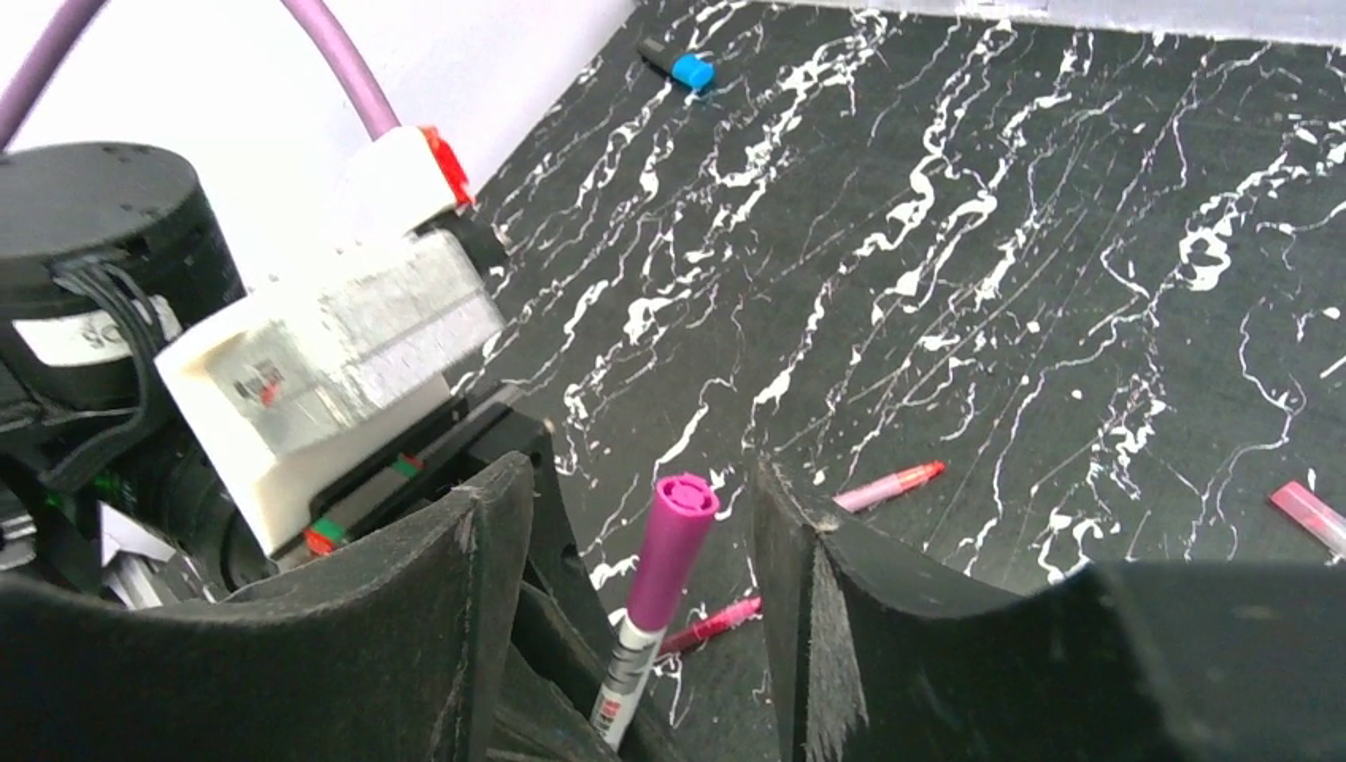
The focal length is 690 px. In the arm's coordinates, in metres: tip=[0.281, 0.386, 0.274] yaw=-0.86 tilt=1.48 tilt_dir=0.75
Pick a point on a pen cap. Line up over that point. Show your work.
Pen cap: pixel (684, 504)
Where the gripper would land: (841, 686)
Error right in the picture ≈ 0.012 m (measured in the arm's xy plane; from this camera angle, the point appears left of the landing spot)
Error up in the picture ≈ -0.013 m (measured in the arm's xy plane; from this camera angle, the point appears above the landing spot)
Picture right, in the arm's axes = (cos(yaw), sin(yaw)) = (cos(-0.86), sin(-0.86)) = (0.652, -0.758)
Picture up, in the arm's axes = (-sin(yaw), cos(yaw)) = (0.758, 0.652)
Move = error right × picture right + error up × picture up = 0.012 × (0.652, -0.758) + (-0.013) × (0.758, 0.652) = (-0.002, -0.018) m
New position = tip + move = (0.281, 0.386) + (-0.002, -0.018) = (0.279, 0.368) m
Length of the move = √((-0.002)² + (-0.018)²) = 0.018 m
Lined up to begin with (within 0.02 m)? 0.018 < 0.02, so yes
